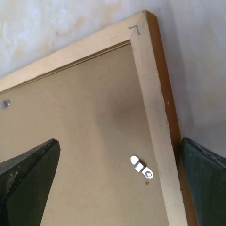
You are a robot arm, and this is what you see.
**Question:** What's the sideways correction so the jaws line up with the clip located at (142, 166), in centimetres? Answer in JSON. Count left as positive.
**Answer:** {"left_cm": -1.8}

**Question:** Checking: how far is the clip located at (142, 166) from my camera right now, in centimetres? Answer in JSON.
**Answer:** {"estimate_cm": 16.8}

